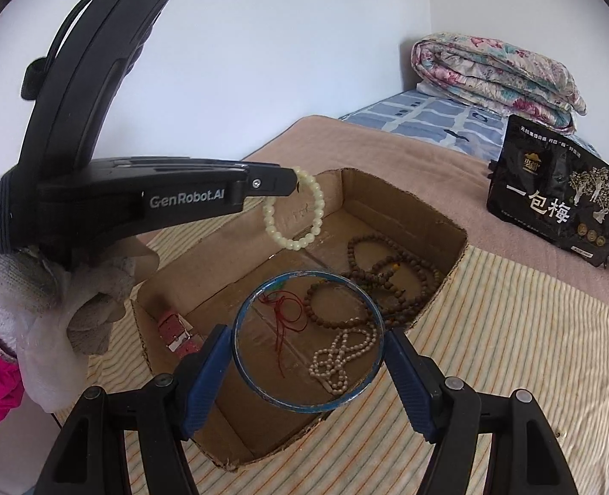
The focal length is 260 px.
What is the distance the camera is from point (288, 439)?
15.2cm

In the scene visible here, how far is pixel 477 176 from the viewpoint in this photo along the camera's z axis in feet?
1.23

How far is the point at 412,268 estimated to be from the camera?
0.25 m

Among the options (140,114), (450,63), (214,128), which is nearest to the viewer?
(140,114)

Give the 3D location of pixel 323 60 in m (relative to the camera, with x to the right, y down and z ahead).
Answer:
(0.045, -0.466, 0.536)

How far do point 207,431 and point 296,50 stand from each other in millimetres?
649

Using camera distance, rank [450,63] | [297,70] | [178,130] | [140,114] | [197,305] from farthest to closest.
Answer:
[450,63] → [297,70] → [178,130] → [140,114] → [197,305]

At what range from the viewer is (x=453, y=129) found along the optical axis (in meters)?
0.55

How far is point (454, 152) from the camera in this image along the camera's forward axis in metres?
0.43

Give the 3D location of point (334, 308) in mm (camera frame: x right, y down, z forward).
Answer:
(27, 54, 230)

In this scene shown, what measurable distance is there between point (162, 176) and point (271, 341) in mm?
177

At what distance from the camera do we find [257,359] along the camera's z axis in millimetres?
203

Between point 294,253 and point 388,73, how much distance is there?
0.90 metres

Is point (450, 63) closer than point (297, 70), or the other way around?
point (297, 70)

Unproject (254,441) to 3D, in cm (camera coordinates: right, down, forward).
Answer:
(-3.8, 14.4, 15.5)

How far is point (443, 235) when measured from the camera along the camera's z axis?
0.22 m

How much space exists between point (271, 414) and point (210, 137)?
0.43m

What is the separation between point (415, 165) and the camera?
0.41 metres

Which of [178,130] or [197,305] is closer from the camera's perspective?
[197,305]

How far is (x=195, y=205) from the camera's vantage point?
0.08 meters

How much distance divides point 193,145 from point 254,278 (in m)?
0.28

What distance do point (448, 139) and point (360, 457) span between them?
2.023 feet
